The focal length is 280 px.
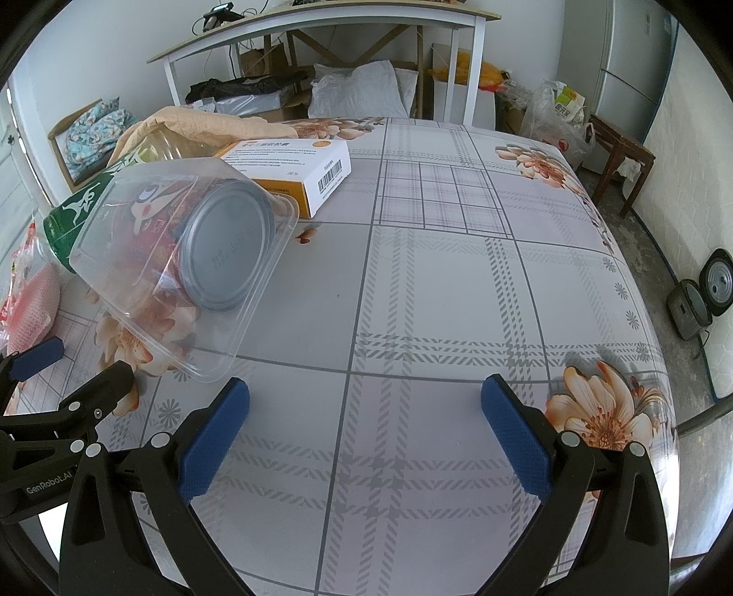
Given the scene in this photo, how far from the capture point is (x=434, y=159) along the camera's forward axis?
0.239 m

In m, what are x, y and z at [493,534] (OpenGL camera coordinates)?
(0.052, -0.092, -0.077)

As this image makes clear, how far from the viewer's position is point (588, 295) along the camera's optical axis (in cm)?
14.7

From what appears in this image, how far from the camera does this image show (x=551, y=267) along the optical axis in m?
0.161

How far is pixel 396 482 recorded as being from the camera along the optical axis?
97 mm

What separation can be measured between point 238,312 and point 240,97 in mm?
1205

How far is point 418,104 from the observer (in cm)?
124.6

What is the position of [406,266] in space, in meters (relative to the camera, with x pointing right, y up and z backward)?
(0.024, 0.023, -0.161)

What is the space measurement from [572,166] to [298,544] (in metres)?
1.835

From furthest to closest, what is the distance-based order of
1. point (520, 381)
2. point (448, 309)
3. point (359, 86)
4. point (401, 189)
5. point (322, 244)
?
point (359, 86)
point (401, 189)
point (322, 244)
point (448, 309)
point (520, 381)

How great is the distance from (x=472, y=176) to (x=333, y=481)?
0.820 ft

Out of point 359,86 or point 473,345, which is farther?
point 359,86

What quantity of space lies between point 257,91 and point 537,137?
1364 millimetres

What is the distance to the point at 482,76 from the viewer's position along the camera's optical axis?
1313 millimetres

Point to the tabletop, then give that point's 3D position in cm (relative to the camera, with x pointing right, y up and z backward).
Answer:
[458,275], at (5.4, 1.8, -15.7)

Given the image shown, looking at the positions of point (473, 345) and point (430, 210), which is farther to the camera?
point (430, 210)

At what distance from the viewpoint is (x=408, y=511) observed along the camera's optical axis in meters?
0.088

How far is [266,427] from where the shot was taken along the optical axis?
11.0cm
